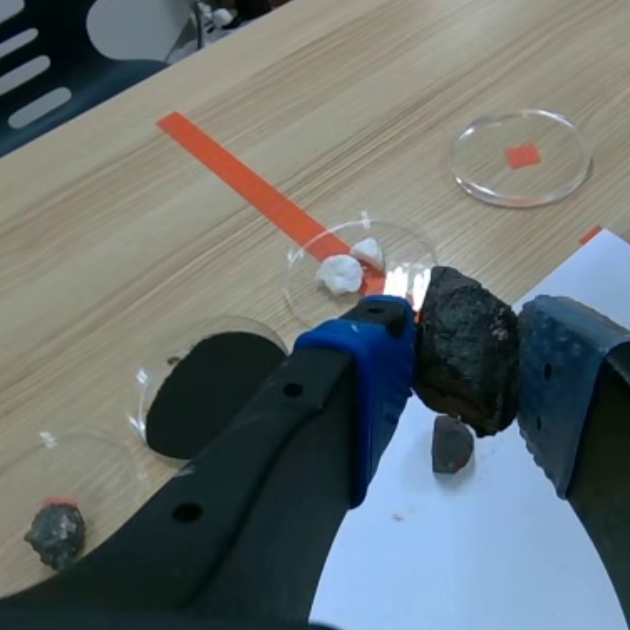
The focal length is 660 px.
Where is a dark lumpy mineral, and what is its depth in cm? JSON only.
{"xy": [469, 329], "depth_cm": 14.9}
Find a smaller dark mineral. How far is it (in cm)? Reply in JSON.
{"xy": [56, 535], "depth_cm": 30.5}
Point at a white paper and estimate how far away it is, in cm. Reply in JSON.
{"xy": [469, 592], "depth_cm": 27.9}
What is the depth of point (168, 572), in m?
0.069
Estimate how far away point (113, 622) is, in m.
0.053
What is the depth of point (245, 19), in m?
1.978
